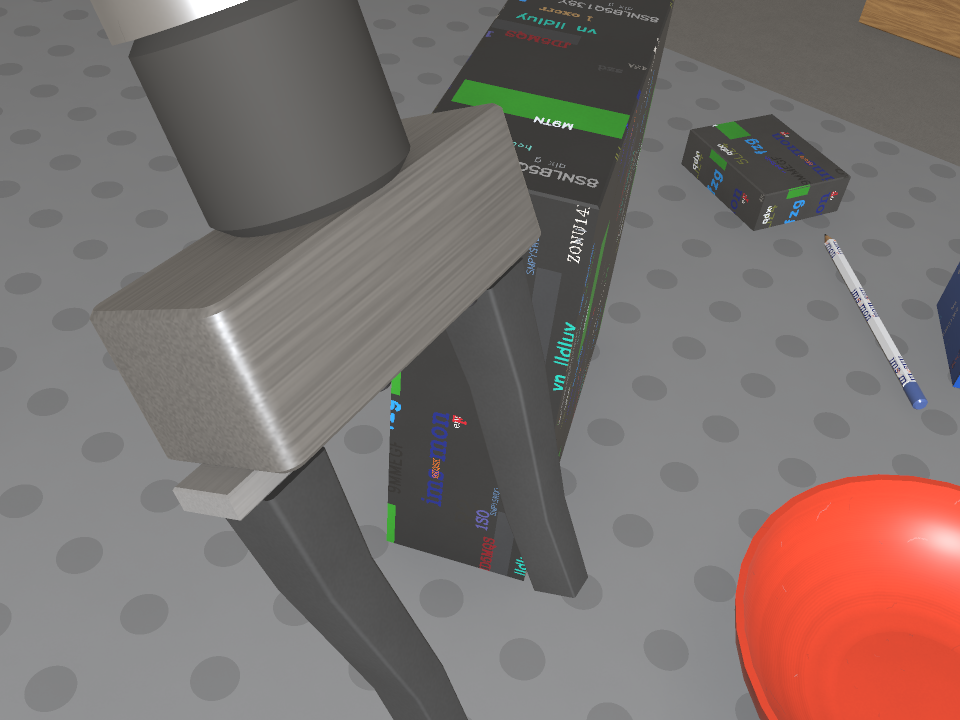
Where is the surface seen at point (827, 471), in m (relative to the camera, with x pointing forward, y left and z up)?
(0.471, -0.168, -0.054)

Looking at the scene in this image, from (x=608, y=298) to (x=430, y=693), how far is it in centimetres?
35.7

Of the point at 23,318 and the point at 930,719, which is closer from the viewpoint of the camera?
the point at 930,719

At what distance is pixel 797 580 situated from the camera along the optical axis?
1.323ft

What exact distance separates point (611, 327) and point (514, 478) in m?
0.282

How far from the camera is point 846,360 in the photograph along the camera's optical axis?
0.531 m

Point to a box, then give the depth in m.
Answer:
(764,171), 0.613 m

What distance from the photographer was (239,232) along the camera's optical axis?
188mm

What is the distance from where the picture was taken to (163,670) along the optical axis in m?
0.368

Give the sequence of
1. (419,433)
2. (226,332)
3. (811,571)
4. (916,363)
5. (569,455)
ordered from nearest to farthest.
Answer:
(226,332) → (419,433) → (811,571) → (569,455) → (916,363)

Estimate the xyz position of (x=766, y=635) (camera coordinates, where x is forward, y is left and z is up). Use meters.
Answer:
(0.382, -0.113, -0.108)

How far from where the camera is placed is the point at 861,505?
414 mm

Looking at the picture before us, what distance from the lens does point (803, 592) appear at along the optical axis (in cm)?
40.3

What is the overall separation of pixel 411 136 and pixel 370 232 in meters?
0.043

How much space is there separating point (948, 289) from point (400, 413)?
1.190ft

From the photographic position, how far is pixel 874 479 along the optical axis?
0.410m

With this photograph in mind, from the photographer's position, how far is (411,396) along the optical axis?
354 mm

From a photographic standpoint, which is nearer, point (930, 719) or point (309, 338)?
point (309, 338)
